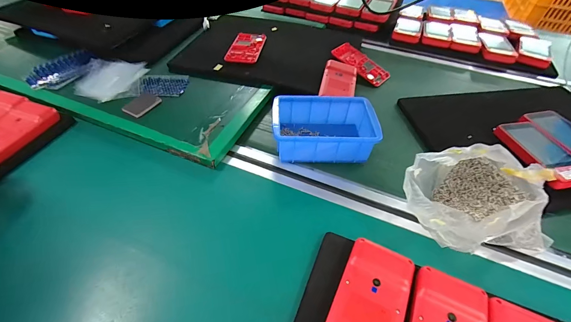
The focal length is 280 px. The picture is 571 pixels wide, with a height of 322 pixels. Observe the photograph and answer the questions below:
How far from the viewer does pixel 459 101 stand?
501mm

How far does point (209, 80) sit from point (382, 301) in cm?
43.3

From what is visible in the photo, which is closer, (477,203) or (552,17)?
(477,203)

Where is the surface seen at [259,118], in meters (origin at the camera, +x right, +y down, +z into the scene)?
(-0.044, -0.071, 0.462)

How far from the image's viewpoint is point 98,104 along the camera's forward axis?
0.440 m

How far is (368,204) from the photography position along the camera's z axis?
0.363m

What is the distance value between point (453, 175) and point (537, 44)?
0.548 m

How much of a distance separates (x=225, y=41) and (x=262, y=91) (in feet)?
0.558

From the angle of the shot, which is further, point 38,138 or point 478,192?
point 38,138

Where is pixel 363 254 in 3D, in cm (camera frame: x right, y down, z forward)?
(8.0, 9.5, 28.3)

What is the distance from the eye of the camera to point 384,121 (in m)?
0.486

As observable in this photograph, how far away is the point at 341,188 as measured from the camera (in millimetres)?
381

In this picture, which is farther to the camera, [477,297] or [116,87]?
[116,87]

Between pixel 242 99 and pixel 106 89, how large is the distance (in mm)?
235

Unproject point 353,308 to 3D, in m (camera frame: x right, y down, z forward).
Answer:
(0.062, 0.134, 0.251)

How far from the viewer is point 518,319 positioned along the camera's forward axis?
0.808 ft

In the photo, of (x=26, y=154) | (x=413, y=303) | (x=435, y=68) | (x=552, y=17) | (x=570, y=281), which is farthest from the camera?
(x=552, y=17)

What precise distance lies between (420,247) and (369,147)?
139mm

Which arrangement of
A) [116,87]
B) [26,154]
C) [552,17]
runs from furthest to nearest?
1. [552,17]
2. [116,87]
3. [26,154]

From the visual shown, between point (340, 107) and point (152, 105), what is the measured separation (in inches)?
12.01

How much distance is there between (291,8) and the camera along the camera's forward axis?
0.750 metres

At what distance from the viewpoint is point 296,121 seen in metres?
0.451

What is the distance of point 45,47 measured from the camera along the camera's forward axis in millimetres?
570
